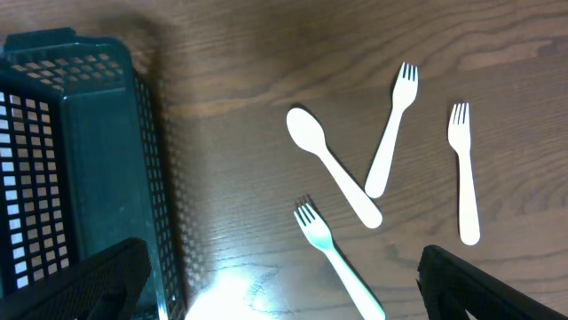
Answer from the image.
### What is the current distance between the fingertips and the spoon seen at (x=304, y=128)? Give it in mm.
Distance is 234 millimetres.

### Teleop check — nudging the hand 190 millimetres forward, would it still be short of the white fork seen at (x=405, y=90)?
yes

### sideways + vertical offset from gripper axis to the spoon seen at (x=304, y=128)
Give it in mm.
Move 24 millimetres right and 30 millimetres down.

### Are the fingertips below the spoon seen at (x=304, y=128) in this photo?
Yes.

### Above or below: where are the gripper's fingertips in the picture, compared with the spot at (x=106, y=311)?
The gripper's fingertips appear above the spot at (x=106, y=311) in the picture.

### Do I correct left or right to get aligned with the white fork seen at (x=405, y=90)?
From what I can see, right.

